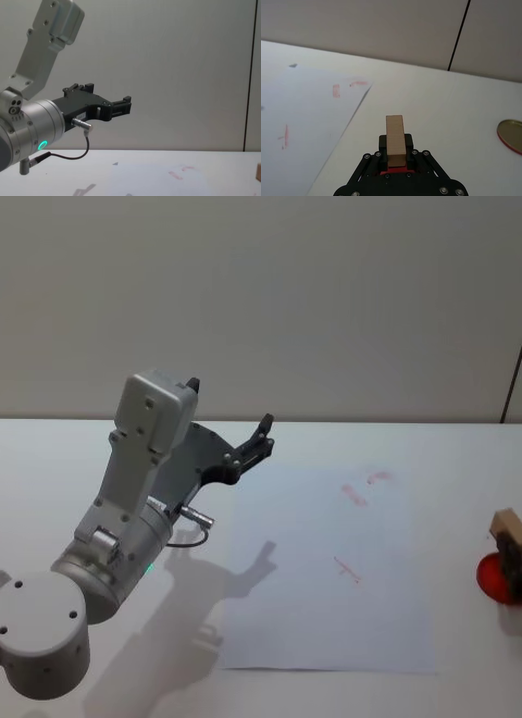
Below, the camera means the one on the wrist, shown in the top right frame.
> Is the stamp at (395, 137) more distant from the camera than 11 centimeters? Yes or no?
Yes
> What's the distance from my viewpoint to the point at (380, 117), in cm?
Around 27.1 centimeters.
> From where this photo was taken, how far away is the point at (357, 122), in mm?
The point at (357, 122) sits about 263 millimeters away.
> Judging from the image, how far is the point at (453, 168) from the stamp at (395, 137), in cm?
Straight line: 10.3 centimeters.
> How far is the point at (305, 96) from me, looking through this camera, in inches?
Roughly 11.9 inches from the viewpoint.
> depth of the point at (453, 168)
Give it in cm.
Around 20.6 centimeters.
